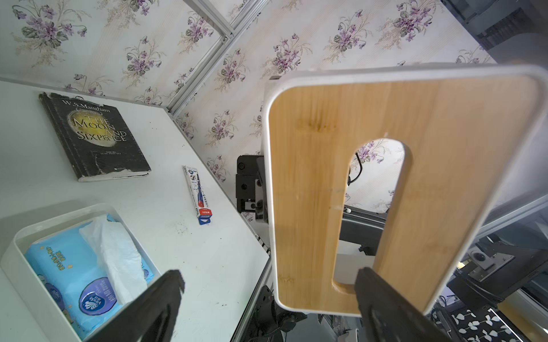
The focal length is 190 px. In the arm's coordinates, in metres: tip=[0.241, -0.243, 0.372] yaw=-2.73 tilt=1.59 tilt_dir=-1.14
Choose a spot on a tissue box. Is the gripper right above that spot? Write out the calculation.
Tissue box: pixel (42, 307)
Spot straight below the gripper: below the image
Error right in the image ≈ -0.075 m
Error up in the image ≈ 0.087 m
Image right, in the arm's axes = (cos(yaw), sin(yaw)) = (cos(-2.73), sin(-2.73)) = (-0.916, -0.400)
Image up, in the arm's axes = (-sin(yaw), cos(yaw)) = (0.400, -0.916)
Move = error right × image right + error up × image up = -0.075 × (-0.916, -0.400) + 0.087 × (0.400, -0.916) = (0.103, -0.050) m
New position = tip + move = (0.241, -0.243) + (0.103, -0.050) = (0.344, -0.293) m
Length of the move = √(0.103² + (-0.050)²) = 0.114 m
Lined up (within 0.02 m)? 0.114 ≥ 0.02, so no
